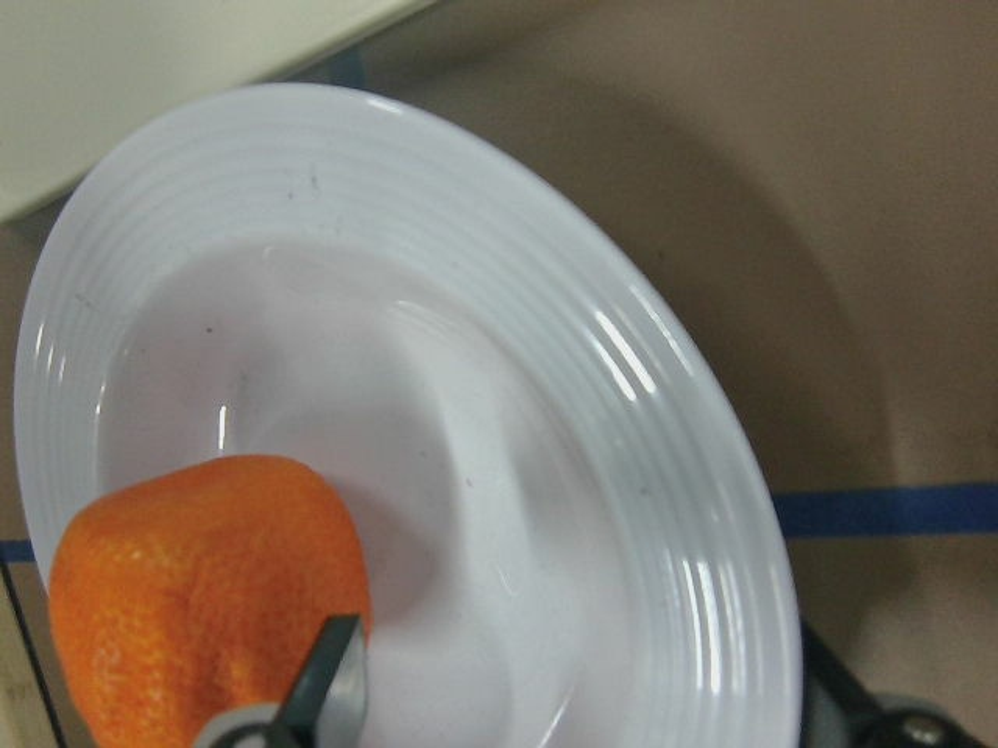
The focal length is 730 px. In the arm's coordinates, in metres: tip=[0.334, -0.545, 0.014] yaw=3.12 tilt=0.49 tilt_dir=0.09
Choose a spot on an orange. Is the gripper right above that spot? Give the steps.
Orange: pixel (198, 577)
Spot straight below the gripper: (565, 623)
Gap right in the image ≈ -0.056 m
Gap up in the image ≈ 0.022 m
Image right, in the arm's axes = (cos(yaw), sin(yaw)) = (cos(3.12), sin(3.12)) = (-1.000, 0.022)
Image up, in the arm's axes = (-sin(yaw), cos(yaw)) = (-0.022, -1.000)
Move = gap right × image right + gap up × image up = -0.056 × (-1.000, 0.022) + 0.022 × (-0.022, -1.000) = (0.056, -0.023) m
Goal = tip + move = (0.334, -0.545) + (0.056, -0.023) = (0.390, -0.568) m
Length of the move = √(0.056² + (-0.023)²) = 0.061 m
Lined up (within 0.02 m)? 0.061 ≥ 0.02, so no
